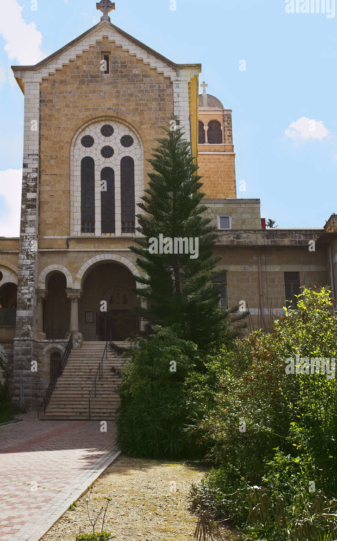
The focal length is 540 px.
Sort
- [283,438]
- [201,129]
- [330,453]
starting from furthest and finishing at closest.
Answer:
1. [201,129]
2. [283,438]
3. [330,453]

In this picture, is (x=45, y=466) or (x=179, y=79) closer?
(x=45, y=466)

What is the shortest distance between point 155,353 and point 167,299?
3849mm

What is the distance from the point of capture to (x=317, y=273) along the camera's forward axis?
23.1 m

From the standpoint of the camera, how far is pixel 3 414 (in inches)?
759

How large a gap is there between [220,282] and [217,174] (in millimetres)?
23153

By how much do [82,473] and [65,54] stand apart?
77.2 feet

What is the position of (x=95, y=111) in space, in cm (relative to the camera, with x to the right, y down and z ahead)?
(-360, -781, 2653)

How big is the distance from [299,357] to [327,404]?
2.95 ft

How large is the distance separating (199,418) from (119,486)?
2.95 metres

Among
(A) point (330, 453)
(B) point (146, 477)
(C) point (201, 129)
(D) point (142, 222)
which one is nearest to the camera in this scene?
(A) point (330, 453)

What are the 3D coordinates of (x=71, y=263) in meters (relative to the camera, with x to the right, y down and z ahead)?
(-4.51, -0.35, 25.21)

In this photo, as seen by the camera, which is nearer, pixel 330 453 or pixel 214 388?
pixel 330 453

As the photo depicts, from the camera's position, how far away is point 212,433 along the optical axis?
27.1ft

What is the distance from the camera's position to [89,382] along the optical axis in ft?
69.5

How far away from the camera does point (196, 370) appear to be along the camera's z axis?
510 inches

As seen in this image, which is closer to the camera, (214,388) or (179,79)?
(214,388)

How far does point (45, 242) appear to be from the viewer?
2532 cm

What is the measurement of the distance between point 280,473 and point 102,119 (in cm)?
2321

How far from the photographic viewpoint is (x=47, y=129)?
26.3 m

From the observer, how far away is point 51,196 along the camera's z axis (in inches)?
1013

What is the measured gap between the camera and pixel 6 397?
21.5m

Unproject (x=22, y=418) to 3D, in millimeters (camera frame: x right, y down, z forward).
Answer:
(-5188, 5279, 19356)
